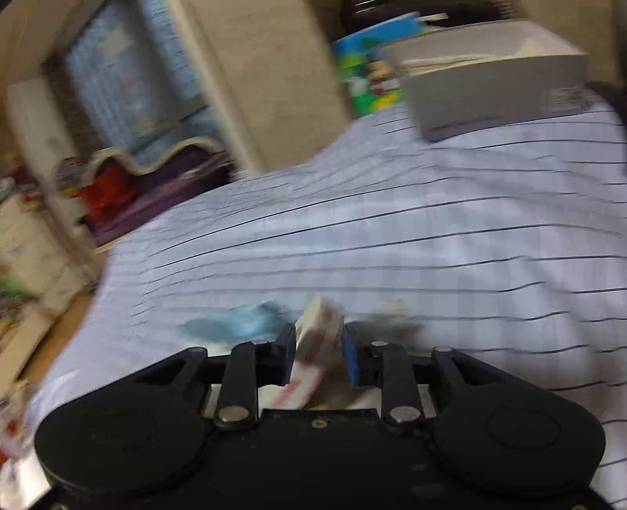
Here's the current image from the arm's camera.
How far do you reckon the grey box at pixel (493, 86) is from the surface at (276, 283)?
41.4 cm

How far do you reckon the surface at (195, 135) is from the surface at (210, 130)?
13.8 cm

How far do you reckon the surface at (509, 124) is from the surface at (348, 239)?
31.8 cm

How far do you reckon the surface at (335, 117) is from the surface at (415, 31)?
33.1 cm

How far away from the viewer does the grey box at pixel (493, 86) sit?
30.9 cm

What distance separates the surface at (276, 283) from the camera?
37.4 cm

